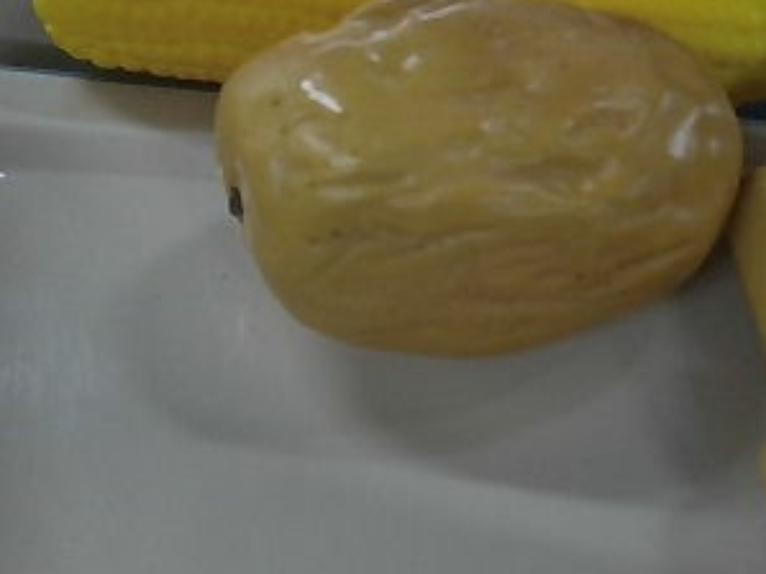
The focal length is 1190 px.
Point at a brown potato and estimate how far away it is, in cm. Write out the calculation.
Pixel: (462, 172)
Endpoints: (221, 154), (731, 199)
Apparent size = sqrt((731 - 221)^2 + (199 - 154)^2) = 512 px
True size: about 8.8 cm
Depth = focal length * true size / apparent size = 1190 * 8.8 / 512 = 20.5 cm
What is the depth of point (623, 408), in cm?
22.3
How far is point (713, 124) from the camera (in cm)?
20.5
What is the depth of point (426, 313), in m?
0.196
